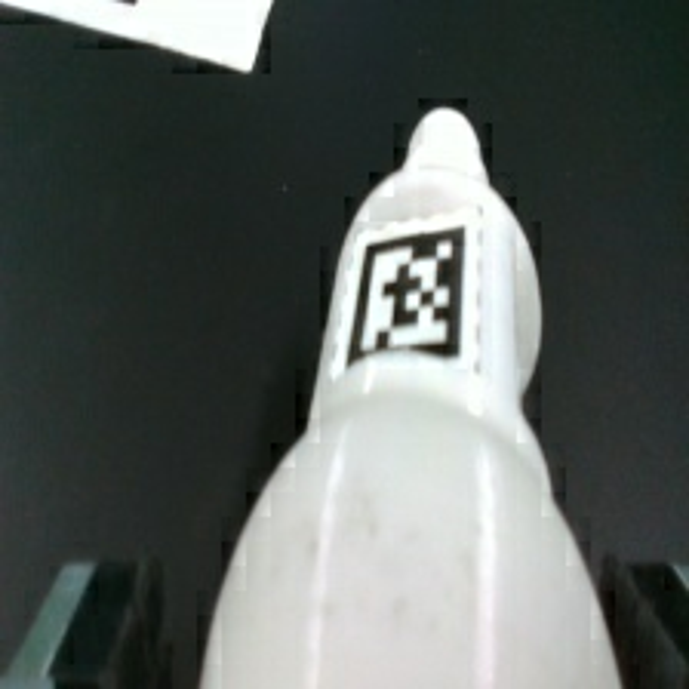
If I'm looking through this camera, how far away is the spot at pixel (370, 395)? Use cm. approximately 7.3 centimeters
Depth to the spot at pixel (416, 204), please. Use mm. approximately 99 millimeters
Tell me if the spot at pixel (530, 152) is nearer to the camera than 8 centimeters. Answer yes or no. no
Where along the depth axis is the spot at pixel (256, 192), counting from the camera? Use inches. approximately 6.0 inches
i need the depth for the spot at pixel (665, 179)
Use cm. approximately 16.0 centimeters
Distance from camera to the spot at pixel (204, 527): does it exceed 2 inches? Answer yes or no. yes
